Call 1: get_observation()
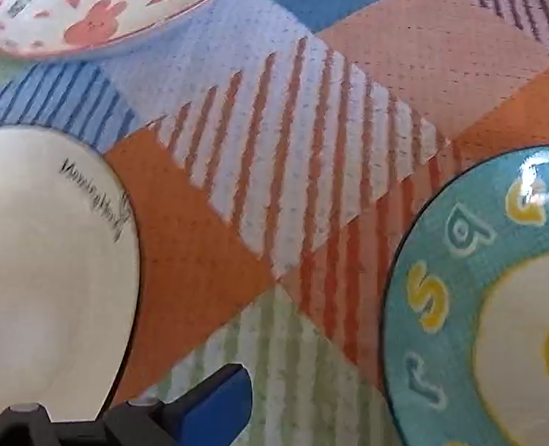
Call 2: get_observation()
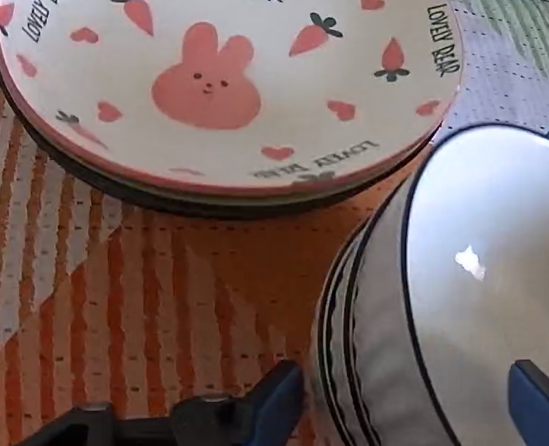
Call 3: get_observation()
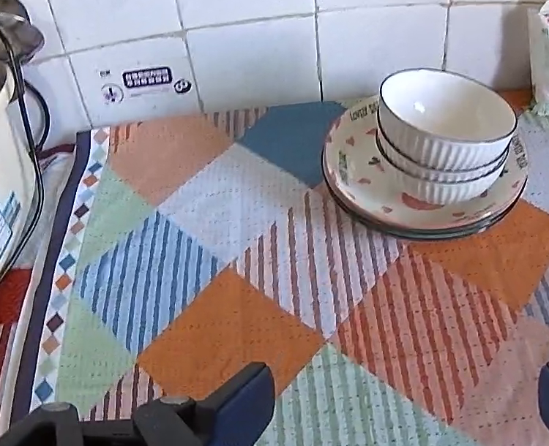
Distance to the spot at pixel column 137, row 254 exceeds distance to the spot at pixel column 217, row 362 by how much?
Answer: The depth of the spot at pixel column 137, row 254 minus the depth of the spot at pixel column 217, row 362 comes out to 3.9 inches.
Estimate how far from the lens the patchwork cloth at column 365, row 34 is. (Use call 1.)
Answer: From the lens, the patchwork cloth at column 365, row 34 is about 13.3 inches away.
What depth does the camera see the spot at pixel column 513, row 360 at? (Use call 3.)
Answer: Measured from the camera, the spot at pixel column 513, row 360 is 15.8 inches away.
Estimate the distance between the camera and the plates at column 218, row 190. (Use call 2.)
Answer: Measured from the camera, the plates at column 218, row 190 are 6.6 inches away.
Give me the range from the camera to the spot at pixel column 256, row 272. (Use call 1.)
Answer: The camera is separated from the spot at pixel column 256, row 272 by 9.5 inches.
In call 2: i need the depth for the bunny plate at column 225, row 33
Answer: The distance between the lens and the bunny plate at column 225, row 33 is 9.3 inches.
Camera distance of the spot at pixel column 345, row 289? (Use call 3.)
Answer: The estimated depth of the spot at pixel column 345, row 289 from the camera is 18.8 inches.
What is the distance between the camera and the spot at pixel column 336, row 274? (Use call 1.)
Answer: The spot at pixel column 336, row 274 lies at roughly 9.4 inches from the camera.
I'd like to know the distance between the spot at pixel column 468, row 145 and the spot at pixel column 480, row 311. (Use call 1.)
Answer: The spot at pixel column 480, row 311 lies at a distance from the spot at pixel column 468, row 145 of about 4.0 inches.
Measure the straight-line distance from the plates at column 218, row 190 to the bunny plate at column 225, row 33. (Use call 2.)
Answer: Going straight from the plates at column 218, row 190 to the bunny plate at column 225, row 33 covers 4.0 inches.
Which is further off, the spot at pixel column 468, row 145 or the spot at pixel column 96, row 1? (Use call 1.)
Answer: Comparing the spot at pixel column 96, row 1 and the spot at pixel column 468, row 145, the more distant object is the spot at pixel column 96, row 1.
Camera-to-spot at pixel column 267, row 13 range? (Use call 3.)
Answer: The camera is separated from the spot at pixel column 267, row 13 by 23.0 inches.
